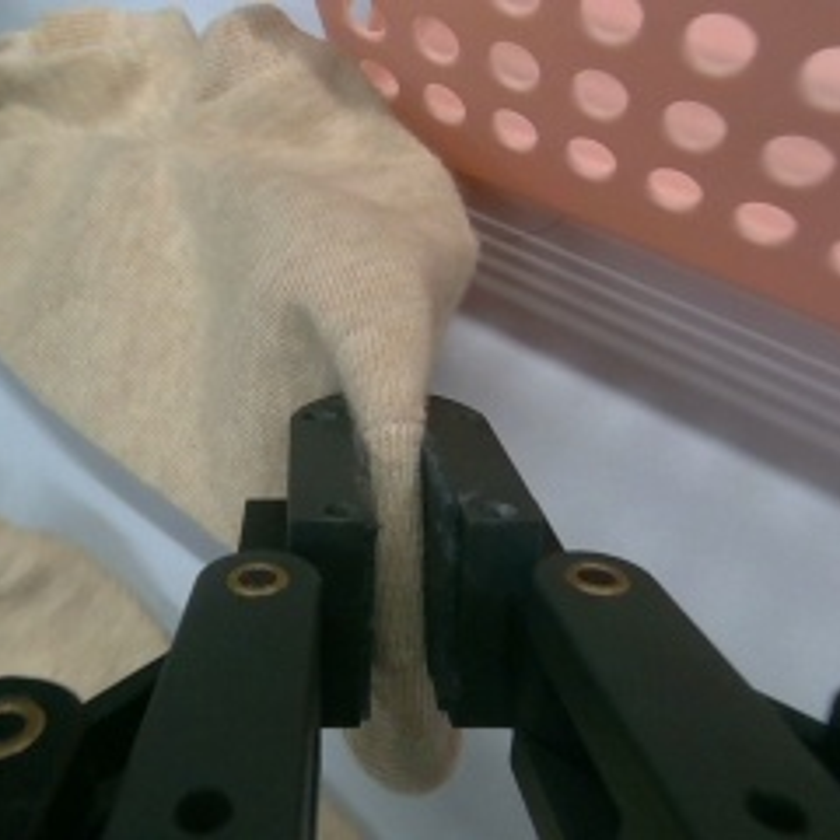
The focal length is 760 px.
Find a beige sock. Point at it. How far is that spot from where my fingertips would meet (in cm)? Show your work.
Where the fingertips would meet: at (379, 477), depth: about 11.2 cm
Beige sock: at (183, 218), depth: about 12.8 cm
Forward = object depth - fingertip depth = 12.8 - 11.2 = 1.6 cm
Right of the fingertips: about -3.2 cm
Down from the fingertips: about -4.2 cm
Distance = sqrt(forward^2 + right^2 + down^2) = sqrt(1.6^2 + (-3.2)^2 + (-4.2)^2) = 5.5 cm
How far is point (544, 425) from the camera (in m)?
0.142
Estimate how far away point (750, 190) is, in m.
0.118
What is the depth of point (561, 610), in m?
0.066
